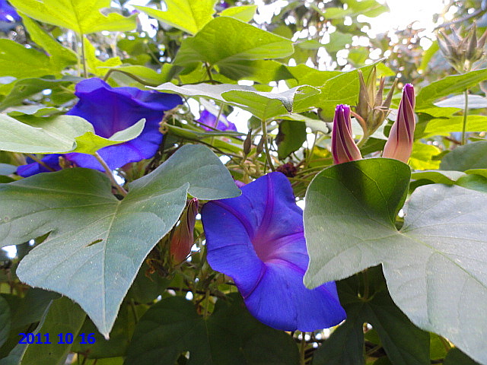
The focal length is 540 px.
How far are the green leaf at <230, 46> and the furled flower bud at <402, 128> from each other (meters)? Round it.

Approximately 0.15 m

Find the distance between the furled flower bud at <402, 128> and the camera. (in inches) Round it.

Approximately 11 in

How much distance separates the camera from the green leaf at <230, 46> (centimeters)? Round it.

Approximately 38 cm

